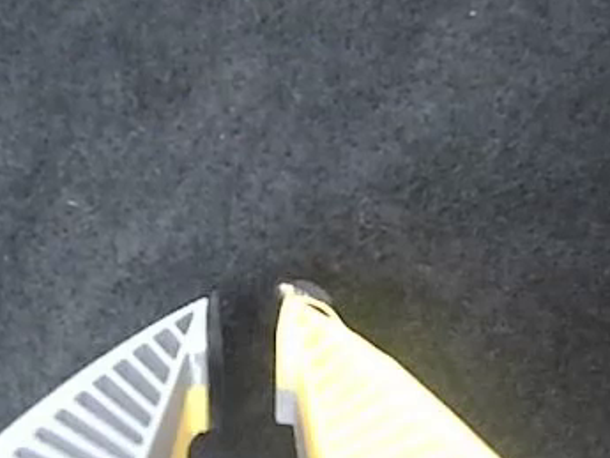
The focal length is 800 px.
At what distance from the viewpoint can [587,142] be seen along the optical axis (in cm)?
12.8

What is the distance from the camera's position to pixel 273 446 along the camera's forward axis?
13.2 centimetres

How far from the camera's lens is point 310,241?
127mm

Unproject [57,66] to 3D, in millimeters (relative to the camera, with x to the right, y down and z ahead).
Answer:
(-38, -25, 122)

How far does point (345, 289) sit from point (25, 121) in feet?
0.186

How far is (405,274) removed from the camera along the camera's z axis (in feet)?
0.423

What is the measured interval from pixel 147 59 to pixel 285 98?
2.2cm

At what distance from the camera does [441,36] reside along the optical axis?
0.124 metres

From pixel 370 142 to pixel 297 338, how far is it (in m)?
0.033

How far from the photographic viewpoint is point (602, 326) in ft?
0.433

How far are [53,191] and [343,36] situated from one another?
5.1cm

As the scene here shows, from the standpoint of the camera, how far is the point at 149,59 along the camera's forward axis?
0.122 meters

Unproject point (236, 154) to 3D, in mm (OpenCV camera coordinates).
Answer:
(-11, -12, 125)

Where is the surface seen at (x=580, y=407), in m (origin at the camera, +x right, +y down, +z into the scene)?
(0.044, 0.029, 0.134)

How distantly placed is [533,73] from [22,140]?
80 millimetres

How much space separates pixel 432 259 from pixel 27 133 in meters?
0.067

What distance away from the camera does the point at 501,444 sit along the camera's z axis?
0.134m

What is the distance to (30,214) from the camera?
0.409ft
